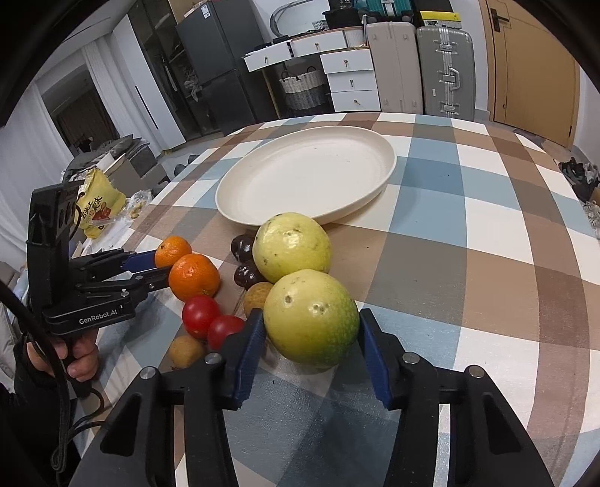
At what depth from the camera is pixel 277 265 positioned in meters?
0.127

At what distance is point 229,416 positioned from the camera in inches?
4.45

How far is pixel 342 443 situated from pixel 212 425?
8.2cm

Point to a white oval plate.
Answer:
(386, 165)

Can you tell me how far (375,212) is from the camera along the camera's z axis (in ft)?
0.624

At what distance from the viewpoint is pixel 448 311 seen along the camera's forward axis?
123 millimetres

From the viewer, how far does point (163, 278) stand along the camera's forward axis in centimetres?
16.8

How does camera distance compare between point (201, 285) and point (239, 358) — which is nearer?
point (239, 358)

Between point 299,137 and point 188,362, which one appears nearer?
point 188,362

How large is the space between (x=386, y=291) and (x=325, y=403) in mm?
79

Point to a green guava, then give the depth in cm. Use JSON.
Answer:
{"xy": [311, 318], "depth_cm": 9.7}

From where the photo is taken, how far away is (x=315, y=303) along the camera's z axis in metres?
0.099

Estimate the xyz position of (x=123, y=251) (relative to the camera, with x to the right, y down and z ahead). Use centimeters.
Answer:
(-21.0, -0.9, 19.2)

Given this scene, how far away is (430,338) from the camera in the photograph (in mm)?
117

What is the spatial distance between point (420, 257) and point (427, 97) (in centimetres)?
154.7

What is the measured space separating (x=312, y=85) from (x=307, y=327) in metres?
1.884

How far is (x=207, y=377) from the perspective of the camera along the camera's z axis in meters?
0.065

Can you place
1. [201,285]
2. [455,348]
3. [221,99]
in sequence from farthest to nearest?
[221,99]
[201,285]
[455,348]

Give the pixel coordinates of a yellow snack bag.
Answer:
(98, 202)

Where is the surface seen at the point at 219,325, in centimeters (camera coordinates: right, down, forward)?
(-5.5, 3.9, 12.5)
